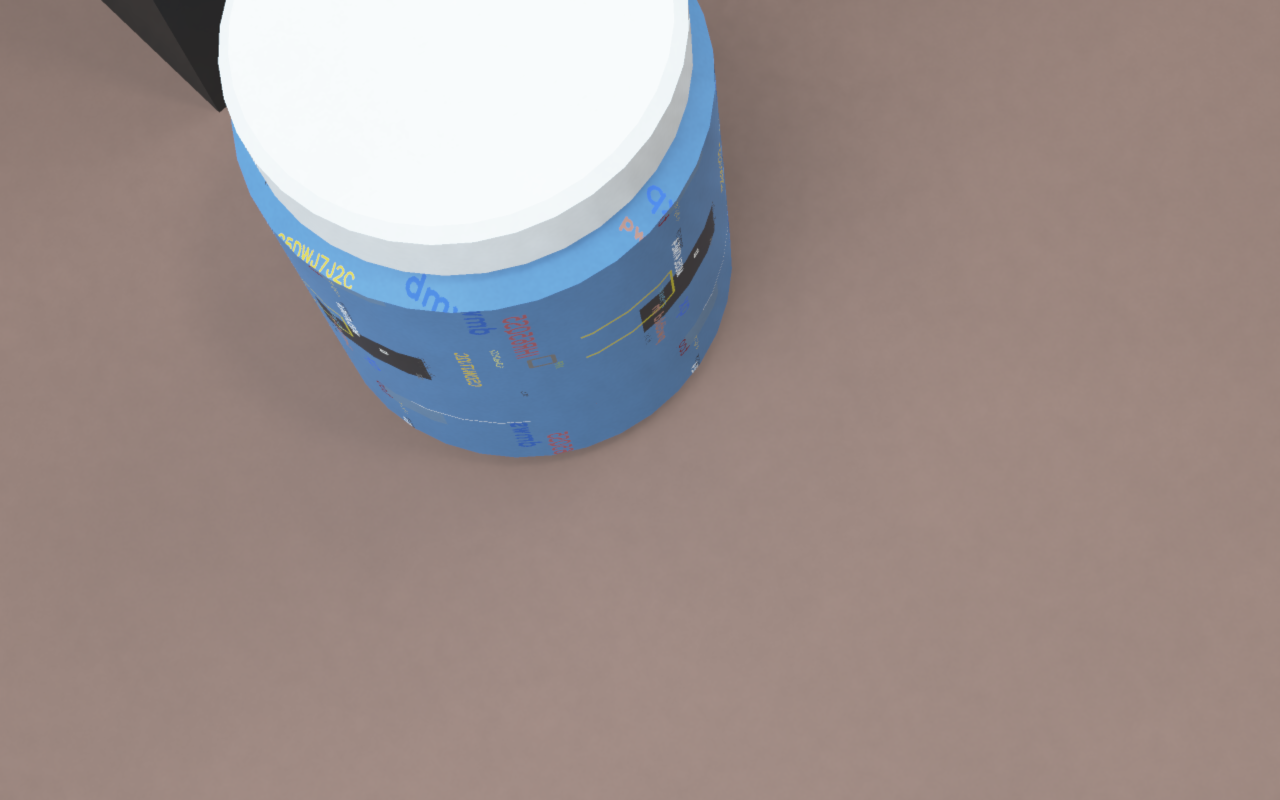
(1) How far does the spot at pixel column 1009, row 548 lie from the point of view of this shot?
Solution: That's 35.7 centimetres.
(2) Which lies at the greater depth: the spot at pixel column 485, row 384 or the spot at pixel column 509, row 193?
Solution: Looks like the spot at pixel column 485, row 384.
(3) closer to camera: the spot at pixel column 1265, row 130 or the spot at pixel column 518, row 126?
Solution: The spot at pixel column 518, row 126 is closer to the camera.
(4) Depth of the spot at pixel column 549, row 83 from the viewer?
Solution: That's 28.7 centimetres.
